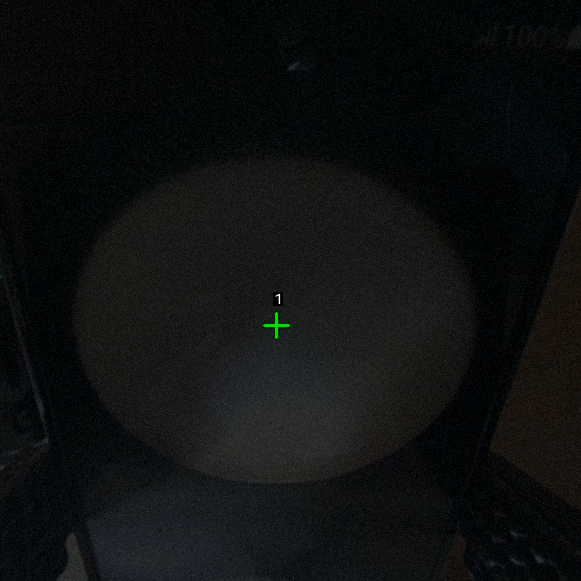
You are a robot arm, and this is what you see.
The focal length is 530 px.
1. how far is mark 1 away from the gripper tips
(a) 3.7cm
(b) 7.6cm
a
